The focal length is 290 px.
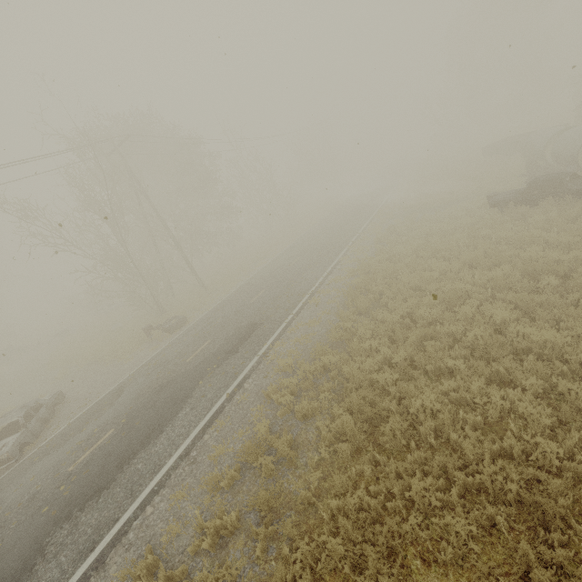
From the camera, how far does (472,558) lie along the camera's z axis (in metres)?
4.10

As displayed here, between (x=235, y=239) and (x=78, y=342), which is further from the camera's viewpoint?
(x=235, y=239)

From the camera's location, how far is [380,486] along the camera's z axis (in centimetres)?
538

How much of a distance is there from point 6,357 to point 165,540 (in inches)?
1327

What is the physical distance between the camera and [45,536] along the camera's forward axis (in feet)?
22.8

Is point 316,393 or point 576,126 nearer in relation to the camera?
point 316,393

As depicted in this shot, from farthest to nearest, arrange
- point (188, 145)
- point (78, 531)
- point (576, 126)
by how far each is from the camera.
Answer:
point (188, 145) > point (576, 126) > point (78, 531)

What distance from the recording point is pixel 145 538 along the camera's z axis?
622 centimetres

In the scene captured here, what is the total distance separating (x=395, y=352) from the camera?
8516 mm

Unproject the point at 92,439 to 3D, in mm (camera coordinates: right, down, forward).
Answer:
(-6769, 5065, 9914)

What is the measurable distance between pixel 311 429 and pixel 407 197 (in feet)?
75.6

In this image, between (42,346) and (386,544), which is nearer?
(386,544)

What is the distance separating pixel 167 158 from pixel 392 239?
72.4ft

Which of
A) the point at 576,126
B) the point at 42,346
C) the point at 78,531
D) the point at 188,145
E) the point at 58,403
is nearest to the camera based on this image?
the point at 78,531

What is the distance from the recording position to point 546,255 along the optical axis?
32.2ft

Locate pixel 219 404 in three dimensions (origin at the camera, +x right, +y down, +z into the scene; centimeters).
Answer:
(-227, 359, 923)

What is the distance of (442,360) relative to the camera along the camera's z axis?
738 cm

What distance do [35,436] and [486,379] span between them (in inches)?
646

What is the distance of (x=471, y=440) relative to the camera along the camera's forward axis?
5352 millimetres
